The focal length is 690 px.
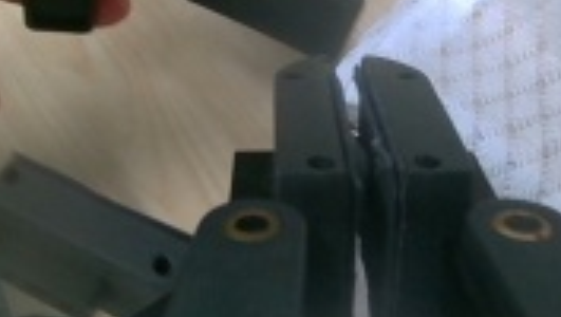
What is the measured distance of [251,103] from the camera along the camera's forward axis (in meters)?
0.201

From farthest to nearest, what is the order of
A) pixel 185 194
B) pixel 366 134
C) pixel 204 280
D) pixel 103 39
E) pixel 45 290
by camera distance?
pixel 103 39 > pixel 185 194 > pixel 45 290 > pixel 366 134 > pixel 204 280

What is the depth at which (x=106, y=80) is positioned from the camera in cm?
24.8

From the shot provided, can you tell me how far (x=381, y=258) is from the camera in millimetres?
82

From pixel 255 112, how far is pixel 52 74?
112 millimetres

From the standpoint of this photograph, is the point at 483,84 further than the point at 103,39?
No

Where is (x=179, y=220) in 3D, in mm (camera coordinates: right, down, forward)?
(-30, 18, 207)

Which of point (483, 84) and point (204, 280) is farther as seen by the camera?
point (483, 84)

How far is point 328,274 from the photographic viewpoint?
0.078 metres

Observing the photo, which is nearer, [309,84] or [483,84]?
[309,84]

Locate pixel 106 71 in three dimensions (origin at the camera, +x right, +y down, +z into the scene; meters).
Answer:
(-0.063, -0.032, 0.249)

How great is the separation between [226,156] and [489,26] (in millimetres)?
93

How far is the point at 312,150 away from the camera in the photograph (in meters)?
0.079

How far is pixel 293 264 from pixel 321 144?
0.019 meters

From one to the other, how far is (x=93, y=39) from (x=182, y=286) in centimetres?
21.4

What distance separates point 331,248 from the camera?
7.8 cm

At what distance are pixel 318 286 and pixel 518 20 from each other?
82mm

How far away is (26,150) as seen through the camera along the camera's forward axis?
0.878 feet

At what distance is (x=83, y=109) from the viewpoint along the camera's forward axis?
0.251m

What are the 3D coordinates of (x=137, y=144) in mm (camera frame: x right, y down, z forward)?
(-47, -5, 228)

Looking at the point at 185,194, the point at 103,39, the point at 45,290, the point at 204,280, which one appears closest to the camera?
the point at 204,280

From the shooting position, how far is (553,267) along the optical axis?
0.206ft
